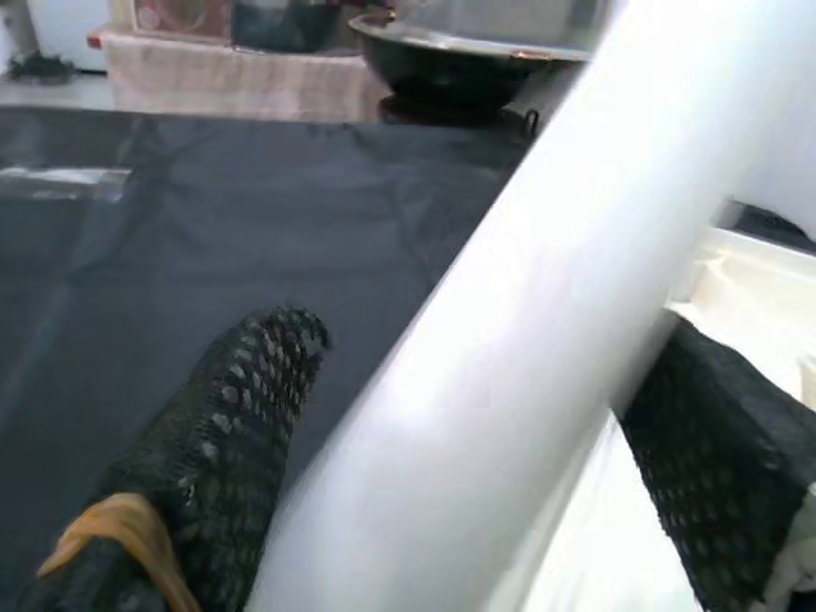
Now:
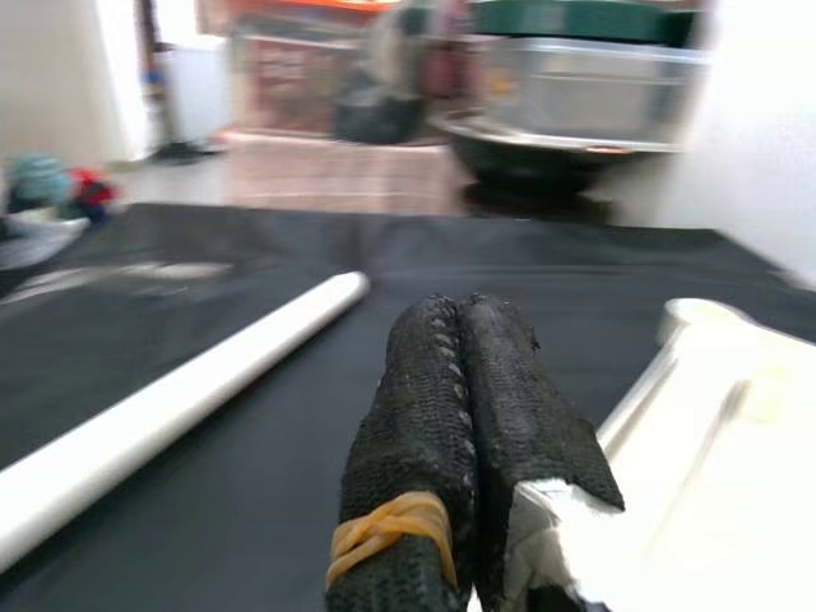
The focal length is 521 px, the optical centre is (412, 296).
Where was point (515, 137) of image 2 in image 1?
[437, 40]
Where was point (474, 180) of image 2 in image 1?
[390, 92]
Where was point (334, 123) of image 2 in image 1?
[236, 27]
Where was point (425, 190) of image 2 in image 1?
[341, 106]
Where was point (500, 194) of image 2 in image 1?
[421, 106]
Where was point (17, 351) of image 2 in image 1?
out of view
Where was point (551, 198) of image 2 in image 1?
[473, 110]
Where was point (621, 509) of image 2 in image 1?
on the gripper
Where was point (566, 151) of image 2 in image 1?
[489, 57]
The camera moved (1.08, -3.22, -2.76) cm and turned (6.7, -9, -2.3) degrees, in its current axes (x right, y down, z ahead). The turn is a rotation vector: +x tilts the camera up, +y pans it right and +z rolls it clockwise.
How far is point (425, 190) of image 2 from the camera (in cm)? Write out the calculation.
Match in image 1: (341, 106)
Lens distortion: small
Without the rotation = (341, 106) rotated by (-6.7, 9, 2.3) degrees = (431, 173)
Disparity in y = 173 - 190 = -17 px
Pixels from centre = 173 - 296 = -123 px
Depth = (focal length * move down - pixels from centre * move ahead) / disparity = (521 * (-3.22) - (-123) * (-2.76)) / (-17) = (-1677.62 - 339.48) / (-17) = -2017.1 / (-17) = 118.7 cm
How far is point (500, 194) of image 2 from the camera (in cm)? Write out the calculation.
Match in image 1: (421, 106)
Lens distortion: small
Without the rotation = (421, 106) rotated by (-6.7, 9, 2.3) degrees = (508, 172)
Disparity in y = 172 - 194 = -22 px
Pixels from centre = 172 - 296 = -124 px
Depth = (focal length * move down - pixels from centre * move ahead) / disparity = (521 * (-3.22) - (-124) * (-2.76)) / (-22) = (-1677.62 - 342.24) / (-22) = -2019.86 / (-22) = 91.8 cm
